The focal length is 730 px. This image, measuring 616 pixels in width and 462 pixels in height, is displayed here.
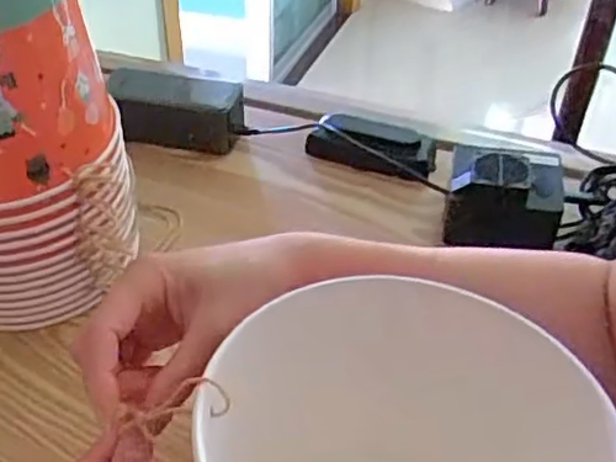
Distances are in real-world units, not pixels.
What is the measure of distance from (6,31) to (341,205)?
1.043 ft

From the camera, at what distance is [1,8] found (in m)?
0.368

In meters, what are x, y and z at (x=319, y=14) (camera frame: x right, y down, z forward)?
(0.032, -0.730, 2.484)

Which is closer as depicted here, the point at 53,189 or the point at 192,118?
the point at 53,189

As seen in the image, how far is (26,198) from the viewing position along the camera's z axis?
1.420 feet

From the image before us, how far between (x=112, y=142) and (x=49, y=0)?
0.351ft

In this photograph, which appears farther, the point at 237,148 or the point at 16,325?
the point at 237,148

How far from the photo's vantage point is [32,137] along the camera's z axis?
0.417m

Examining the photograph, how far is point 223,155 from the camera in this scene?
66.0 centimetres

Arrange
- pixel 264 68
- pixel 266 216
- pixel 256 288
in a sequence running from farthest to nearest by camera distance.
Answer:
1. pixel 264 68
2. pixel 266 216
3. pixel 256 288

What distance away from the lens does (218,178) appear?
0.651 m

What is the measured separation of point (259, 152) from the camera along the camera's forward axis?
65.7cm

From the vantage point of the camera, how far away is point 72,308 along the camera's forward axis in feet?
1.643

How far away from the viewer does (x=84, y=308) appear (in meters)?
0.503

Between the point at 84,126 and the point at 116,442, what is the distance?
0.673ft

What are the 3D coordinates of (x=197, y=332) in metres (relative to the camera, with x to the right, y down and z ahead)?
(-0.052, 0.048, 0.342)

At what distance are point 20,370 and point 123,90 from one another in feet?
0.924

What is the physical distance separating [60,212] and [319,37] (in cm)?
216.6

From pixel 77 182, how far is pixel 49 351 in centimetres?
12.4

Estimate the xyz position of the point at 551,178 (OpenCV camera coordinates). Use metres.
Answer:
(0.175, -0.040, 0.580)

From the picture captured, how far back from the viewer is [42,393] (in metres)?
0.456

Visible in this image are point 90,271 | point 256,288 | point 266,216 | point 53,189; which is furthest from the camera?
point 266,216

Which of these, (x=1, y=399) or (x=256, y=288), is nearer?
(x=256, y=288)
